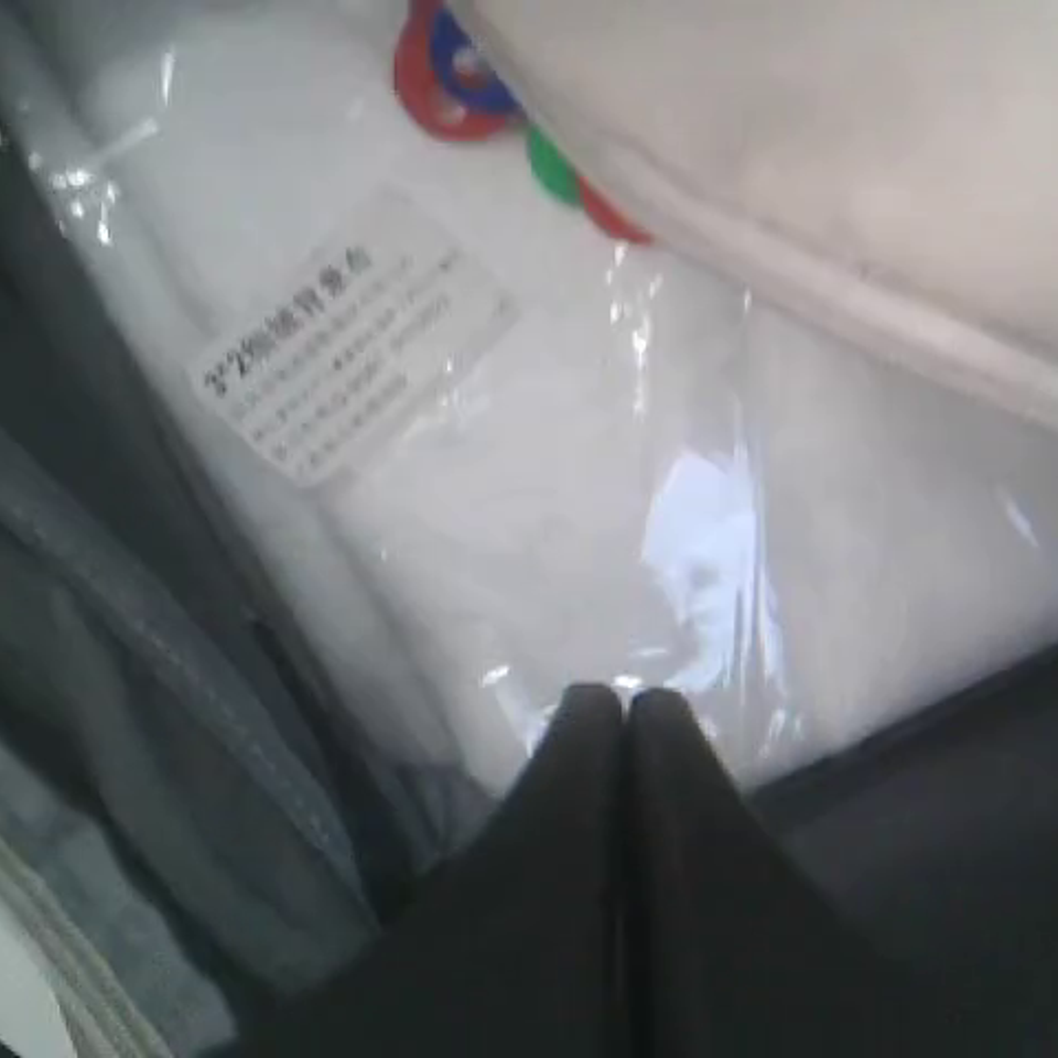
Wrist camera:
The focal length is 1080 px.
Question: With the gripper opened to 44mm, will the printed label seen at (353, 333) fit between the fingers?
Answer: yes

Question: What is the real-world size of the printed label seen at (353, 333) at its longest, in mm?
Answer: 51mm

